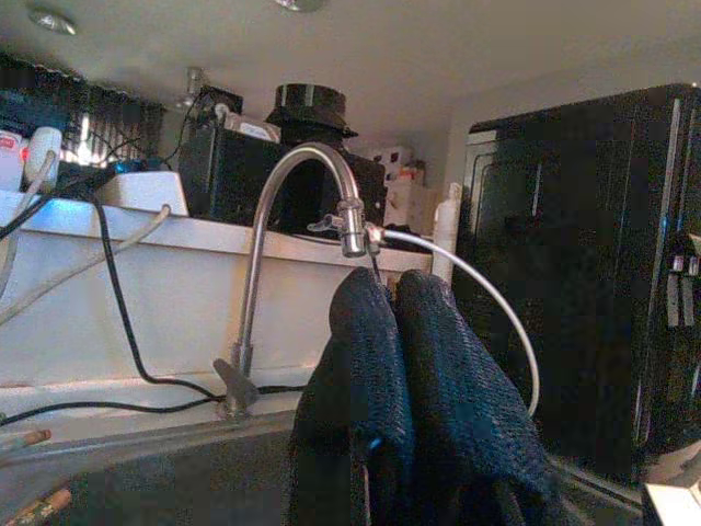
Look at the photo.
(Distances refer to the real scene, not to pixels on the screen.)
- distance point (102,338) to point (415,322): 50.1 centimeters
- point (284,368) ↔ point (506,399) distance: 62.2 centimeters
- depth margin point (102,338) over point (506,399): 41.9 centimeters
